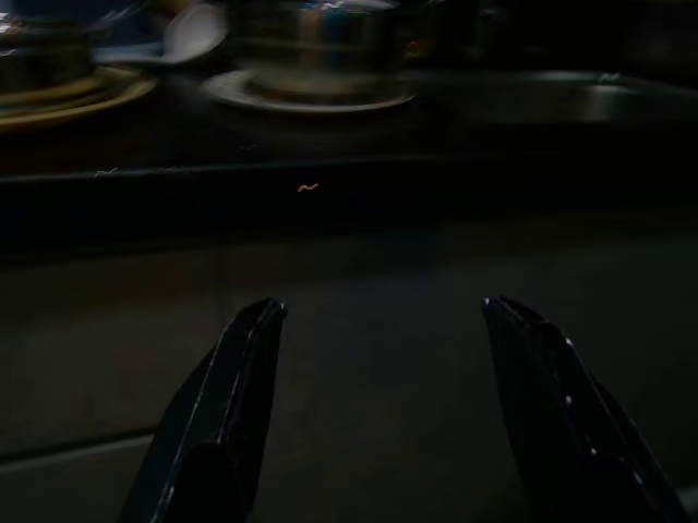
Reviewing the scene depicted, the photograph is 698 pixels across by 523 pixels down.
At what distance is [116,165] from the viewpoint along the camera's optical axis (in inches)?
9.61

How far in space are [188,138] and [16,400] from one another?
0.223m

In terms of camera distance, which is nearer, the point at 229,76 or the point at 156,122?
the point at 156,122

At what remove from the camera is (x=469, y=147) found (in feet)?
1.061

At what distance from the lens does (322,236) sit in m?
0.332

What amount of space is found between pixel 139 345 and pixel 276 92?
23.5cm

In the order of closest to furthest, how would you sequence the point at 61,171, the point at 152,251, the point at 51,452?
1. the point at 61,171
2. the point at 152,251
3. the point at 51,452

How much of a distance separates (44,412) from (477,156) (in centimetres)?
36.8

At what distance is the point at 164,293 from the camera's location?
12.20 inches

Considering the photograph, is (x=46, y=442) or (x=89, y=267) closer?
(x=89, y=267)

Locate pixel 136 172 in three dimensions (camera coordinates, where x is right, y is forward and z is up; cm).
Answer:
(-11.6, 24.1, 4.6)

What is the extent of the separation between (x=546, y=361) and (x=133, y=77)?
1.329 feet

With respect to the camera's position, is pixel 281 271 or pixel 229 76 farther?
pixel 229 76

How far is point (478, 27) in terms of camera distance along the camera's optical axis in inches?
33.55

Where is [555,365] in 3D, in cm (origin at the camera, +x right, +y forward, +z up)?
(3.6, 7.8, -1.9)

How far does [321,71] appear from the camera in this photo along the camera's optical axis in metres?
0.384

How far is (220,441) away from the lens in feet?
0.215

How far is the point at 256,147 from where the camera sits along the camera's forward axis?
0.934 feet

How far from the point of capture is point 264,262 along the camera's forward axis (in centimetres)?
32.5

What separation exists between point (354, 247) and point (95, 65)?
0.249 m

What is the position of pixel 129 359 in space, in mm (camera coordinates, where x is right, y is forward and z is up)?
(-165, 329, -75)

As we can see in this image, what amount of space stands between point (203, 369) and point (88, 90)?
1.105ft

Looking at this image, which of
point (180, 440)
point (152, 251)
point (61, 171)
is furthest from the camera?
point (152, 251)
